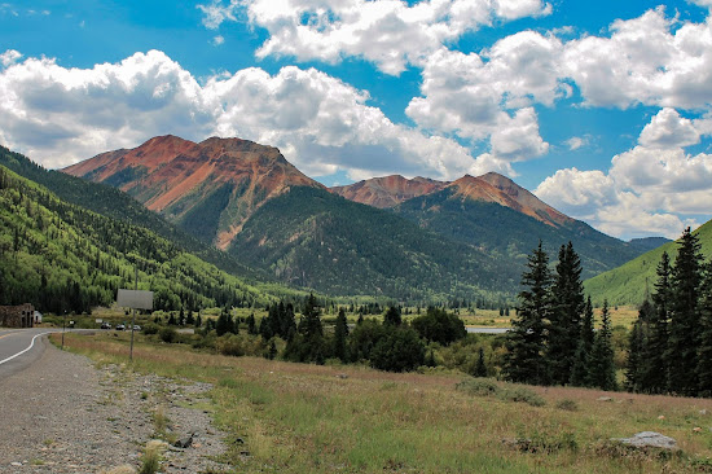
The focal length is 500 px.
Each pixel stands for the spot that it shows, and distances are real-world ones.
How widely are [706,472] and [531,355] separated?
38746mm

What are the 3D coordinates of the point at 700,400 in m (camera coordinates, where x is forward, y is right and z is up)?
(33.04, 22.93, -10.91)

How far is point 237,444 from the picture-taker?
14166 mm

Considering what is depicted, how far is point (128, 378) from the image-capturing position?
25306 millimetres

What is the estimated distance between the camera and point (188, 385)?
27403 millimetres

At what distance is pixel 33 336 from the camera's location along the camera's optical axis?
211ft

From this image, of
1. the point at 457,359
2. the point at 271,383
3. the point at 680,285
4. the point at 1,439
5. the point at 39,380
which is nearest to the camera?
the point at 1,439

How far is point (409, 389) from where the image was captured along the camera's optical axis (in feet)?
94.3

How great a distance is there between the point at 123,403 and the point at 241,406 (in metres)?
5.20

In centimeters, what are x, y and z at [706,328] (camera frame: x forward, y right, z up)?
(4557, 3201, -838)

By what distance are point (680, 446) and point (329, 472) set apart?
11.0 meters

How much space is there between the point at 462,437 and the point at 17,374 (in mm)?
18815

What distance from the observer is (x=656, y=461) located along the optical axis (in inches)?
522

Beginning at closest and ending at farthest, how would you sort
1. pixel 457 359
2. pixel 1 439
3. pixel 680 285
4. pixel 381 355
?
pixel 1 439 → pixel 680 285 → pixel 381 355 → pixel 457 359

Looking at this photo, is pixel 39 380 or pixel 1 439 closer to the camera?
pixel 1 439

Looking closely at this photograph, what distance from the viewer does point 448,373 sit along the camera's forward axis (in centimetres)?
4945

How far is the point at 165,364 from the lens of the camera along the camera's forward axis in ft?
118

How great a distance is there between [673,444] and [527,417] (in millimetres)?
6058

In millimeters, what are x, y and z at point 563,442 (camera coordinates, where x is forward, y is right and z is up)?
(14881, 6240, -6177)

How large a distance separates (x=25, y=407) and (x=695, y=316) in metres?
53.9

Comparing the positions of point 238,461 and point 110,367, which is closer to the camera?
point 238,461

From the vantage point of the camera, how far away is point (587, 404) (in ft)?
88.1

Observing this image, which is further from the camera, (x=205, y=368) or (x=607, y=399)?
(x=205, y=368)
